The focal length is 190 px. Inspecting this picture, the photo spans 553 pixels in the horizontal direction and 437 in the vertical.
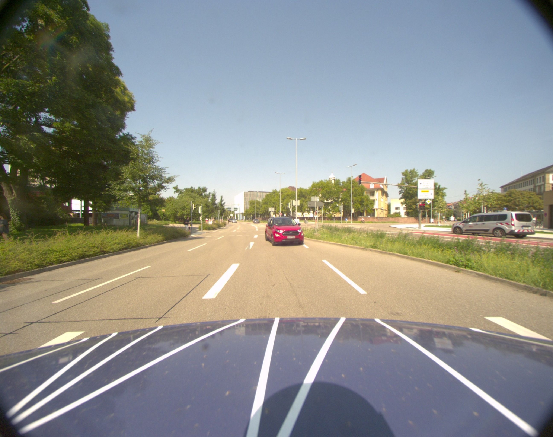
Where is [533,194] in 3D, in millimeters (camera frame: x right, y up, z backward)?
(96193, 9723, -73126)

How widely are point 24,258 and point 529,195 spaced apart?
123m

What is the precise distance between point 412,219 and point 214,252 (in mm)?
85029

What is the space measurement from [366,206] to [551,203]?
2186 inches

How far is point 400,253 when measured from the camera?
7.16 m

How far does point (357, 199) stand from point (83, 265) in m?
80.8

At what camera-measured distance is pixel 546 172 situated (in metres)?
73.8

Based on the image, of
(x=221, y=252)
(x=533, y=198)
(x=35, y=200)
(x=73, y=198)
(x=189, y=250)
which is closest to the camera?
(x=221, y=252)

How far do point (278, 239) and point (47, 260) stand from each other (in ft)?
28.5

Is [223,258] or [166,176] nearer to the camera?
[223,258]

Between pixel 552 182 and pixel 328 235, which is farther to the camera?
pixel 552 182

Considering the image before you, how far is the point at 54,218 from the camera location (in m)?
24.1

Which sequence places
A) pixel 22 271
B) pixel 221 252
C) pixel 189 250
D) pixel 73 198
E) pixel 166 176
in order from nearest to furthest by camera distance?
pixel 22 271
pixel 221 252
pixel 189 250
pixel 166 176
pixel 73 198

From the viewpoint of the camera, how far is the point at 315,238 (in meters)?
12.5

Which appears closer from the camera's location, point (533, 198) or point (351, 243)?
point (351, 243)

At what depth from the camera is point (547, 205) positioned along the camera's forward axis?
923 inches

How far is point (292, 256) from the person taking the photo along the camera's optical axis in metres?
8.56

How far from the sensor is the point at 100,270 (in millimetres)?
6811

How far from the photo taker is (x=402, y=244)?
8.75 m

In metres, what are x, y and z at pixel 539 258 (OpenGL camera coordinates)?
(6.19, -0.89, -4.59)

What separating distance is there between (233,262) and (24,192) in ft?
67.1

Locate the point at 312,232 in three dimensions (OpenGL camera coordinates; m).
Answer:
(2.69, -0.90, -15.20)

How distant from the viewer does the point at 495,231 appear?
13604mm
